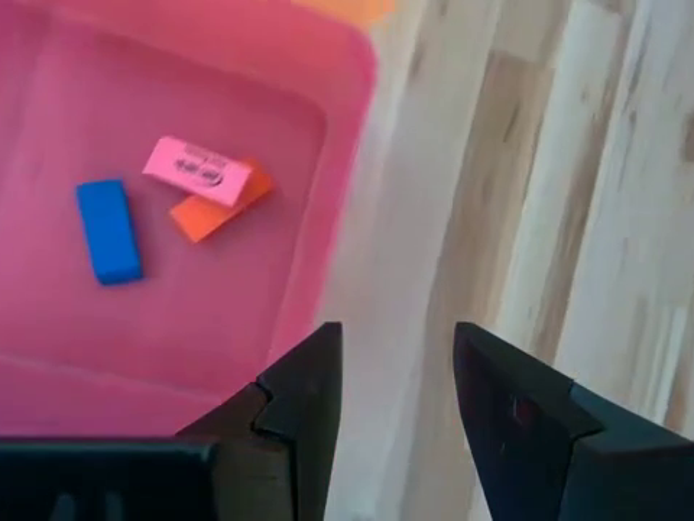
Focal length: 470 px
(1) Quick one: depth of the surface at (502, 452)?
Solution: The surface at (502, 452) sits about 3.1 inches away.
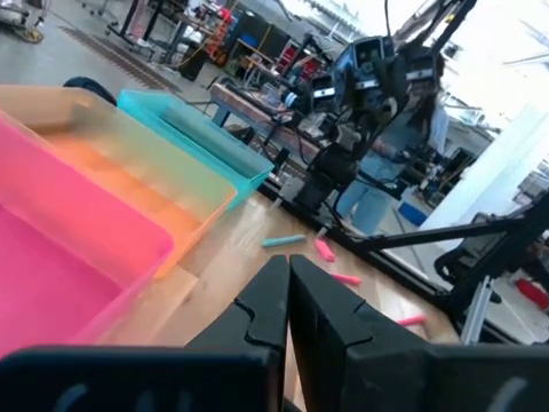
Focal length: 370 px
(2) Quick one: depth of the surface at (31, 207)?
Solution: The surface at (31, 207) sits about 12.7 inches away.
